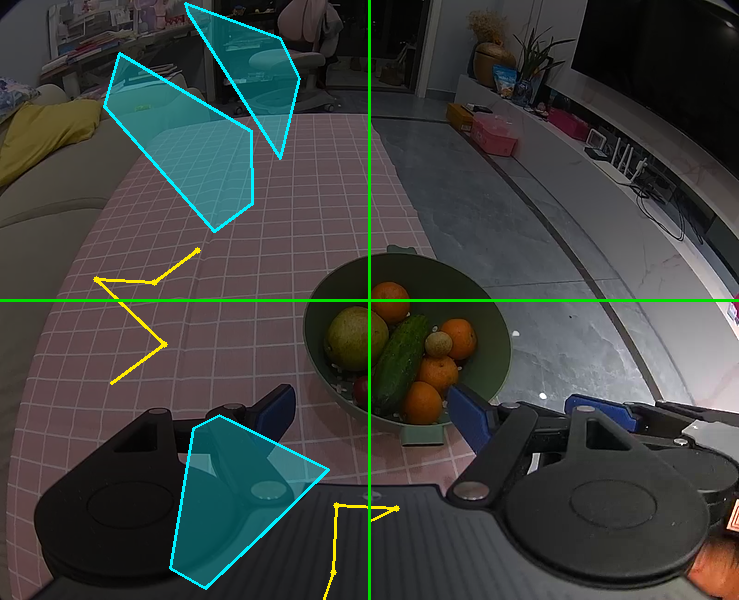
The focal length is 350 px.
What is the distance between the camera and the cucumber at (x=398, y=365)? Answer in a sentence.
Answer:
The camera is 300 mm from the cucumber at (x=398, y=365).
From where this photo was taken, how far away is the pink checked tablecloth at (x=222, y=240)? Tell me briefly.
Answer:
Close to 481 mm.
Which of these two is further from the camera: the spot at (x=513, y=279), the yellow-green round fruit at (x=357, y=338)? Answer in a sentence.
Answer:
I'd go with the spot at (x=513, y=279).
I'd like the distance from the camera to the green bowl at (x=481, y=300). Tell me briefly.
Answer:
About 356 mm from the camera.
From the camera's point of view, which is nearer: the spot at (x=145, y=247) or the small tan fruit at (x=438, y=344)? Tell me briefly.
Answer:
Going with the small tan fruit at (x=438, y=344).
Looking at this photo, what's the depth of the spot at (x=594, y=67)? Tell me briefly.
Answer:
Around 1154 mm.
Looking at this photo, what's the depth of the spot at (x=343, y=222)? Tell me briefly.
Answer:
Somewhere near 535 mm.
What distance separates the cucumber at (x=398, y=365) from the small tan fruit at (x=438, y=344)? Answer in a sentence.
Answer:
It comes to 55 mm.
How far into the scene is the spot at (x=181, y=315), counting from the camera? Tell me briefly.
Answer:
About 385 mm.
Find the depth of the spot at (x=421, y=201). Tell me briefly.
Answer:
1372 mm or so.
